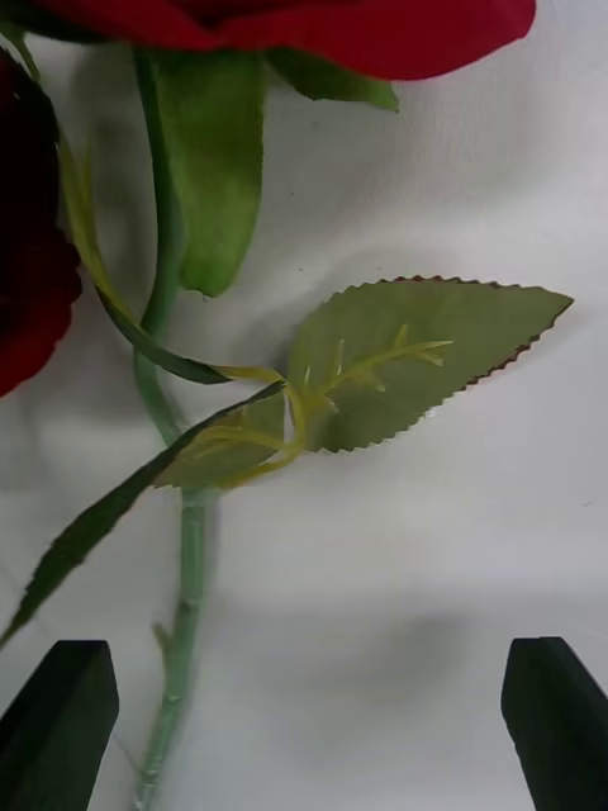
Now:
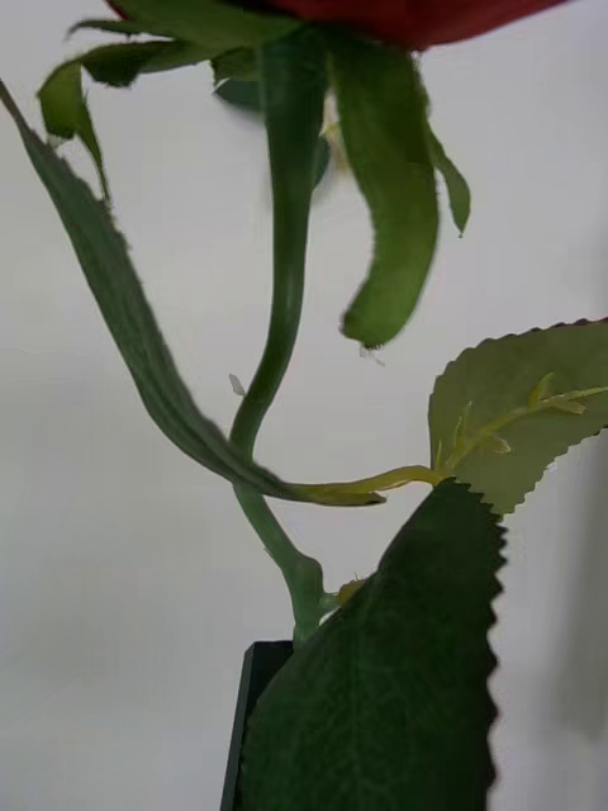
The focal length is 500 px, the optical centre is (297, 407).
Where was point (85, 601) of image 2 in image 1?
[303, 626]
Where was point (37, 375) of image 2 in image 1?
out of view
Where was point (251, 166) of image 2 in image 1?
out of view
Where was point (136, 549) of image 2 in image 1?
[405, 456]
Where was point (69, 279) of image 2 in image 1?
out of view
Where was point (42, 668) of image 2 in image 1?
[254, 778]
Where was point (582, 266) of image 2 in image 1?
out of view
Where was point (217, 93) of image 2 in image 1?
out of view
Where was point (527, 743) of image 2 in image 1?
out of view
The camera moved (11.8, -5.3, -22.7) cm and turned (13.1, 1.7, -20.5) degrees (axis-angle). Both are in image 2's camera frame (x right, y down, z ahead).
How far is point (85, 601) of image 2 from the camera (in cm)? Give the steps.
Same point in image 1: (303, 626)
Lens distortion: small
Corrected for the turn = (303, 626) rotated by (-13.1, -1.7, 20.5) degrees = (178, 762)
Parallax in y = 762 − 601 = 161 px
Pixels from centre = 762 − 407 = 355 px
Depth = (focal length × move down − pixels from centre × move ahead) ÷ parallax = (500 × (-5.3) − 355 × (-22.7)) ÷ 161 = (-2650 − (-8058.5)) ÷ 161 = 5408.5 ÷ 161 = 33.6 cm
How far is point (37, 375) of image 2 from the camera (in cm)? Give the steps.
Same point in image 1: out of view, so can't triangulate
Estimated depth ≈ 33.3 cm
